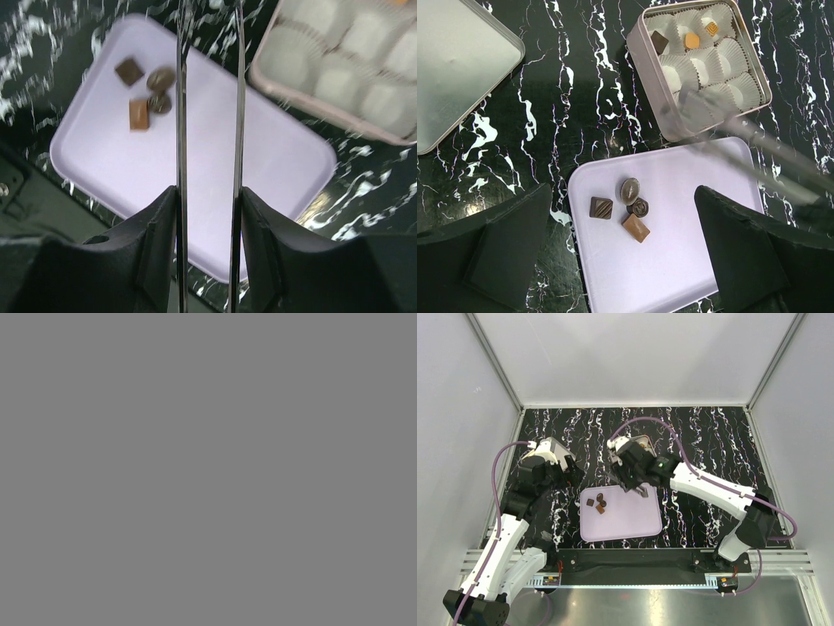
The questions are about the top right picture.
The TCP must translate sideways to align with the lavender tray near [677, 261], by 76 millimetres right.
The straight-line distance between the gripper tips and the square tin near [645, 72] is 260 millimetres.
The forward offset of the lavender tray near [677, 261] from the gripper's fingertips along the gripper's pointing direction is 43 millimetres.
